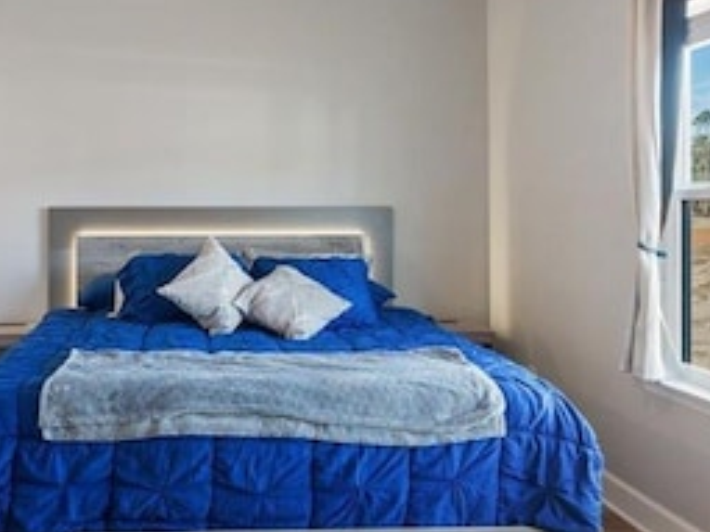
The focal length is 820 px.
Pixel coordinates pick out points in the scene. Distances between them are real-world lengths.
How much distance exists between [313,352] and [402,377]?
639mm

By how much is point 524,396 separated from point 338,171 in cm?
240

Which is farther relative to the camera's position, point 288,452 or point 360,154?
point 360,154

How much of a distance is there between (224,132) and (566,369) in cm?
221

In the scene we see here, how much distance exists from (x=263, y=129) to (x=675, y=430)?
2.61 meters

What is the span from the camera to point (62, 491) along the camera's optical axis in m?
2.37

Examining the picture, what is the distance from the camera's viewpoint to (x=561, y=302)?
4187mm

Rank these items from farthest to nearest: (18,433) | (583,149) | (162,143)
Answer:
(162,143) > (583,149) > (18,433)

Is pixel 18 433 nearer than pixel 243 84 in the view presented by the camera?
Yes

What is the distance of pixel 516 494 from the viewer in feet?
8.90

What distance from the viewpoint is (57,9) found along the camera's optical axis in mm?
4429

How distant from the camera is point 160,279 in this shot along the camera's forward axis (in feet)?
13.3

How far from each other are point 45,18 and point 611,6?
9.74 feet

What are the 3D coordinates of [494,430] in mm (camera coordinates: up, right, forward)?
(-498, 401, 2683)

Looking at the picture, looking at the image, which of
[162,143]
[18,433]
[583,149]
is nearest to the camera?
[18,433]

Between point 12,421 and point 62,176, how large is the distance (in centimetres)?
248

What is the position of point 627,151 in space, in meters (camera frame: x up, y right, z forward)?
(0.47, 1.05, 3.50)

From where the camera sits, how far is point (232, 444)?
8.18 ft

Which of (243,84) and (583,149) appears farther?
(243,84)

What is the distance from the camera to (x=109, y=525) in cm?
243

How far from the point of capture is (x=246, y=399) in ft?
8.30

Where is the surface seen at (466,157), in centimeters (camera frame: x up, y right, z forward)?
(66, 62, 503)

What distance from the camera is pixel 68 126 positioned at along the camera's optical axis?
450 centimetres
